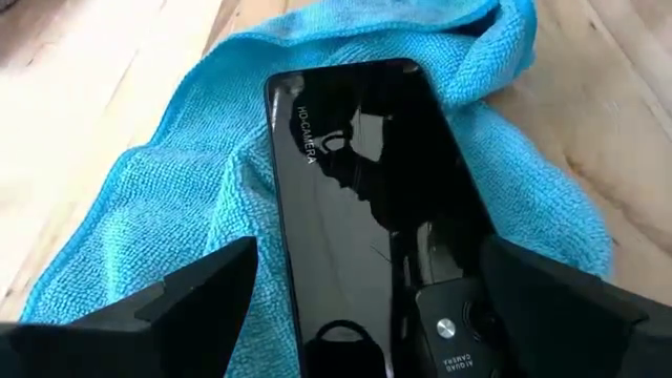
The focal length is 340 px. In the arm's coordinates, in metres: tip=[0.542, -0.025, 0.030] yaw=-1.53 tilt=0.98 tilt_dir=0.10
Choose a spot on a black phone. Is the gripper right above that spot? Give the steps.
Black phone: pixel (357, 189)
Where the gripper would land: (370, 251)
Gap right in the image ≈ -0.003 m
Gap up in the image ≈ 0.022 m
Image right, in the arm's axes = (cos(yaw), sin(yaw)) = (cos(-1.53), sin(-1.53)) = (0.041, -0.999)
Image up, in the arm's axes = (-sin(yaw), cos(yaw)) = (0.999, 0.041)
Move = gap right × image right + gap up × image up = -0.003 × (0.041, -0.999) + 0.022 × (0.999, 0.041) = (0.022, 0.004) m
Goal = tip + move = (0.542, -0.025) + (0.022, 0.004) = (0.564, -0.021) m
Distance to move = √(0.022² + 0.004²) = 0.022 m
Lined up (within 0.02 m)? 0.022 ≥ 0.02, so no
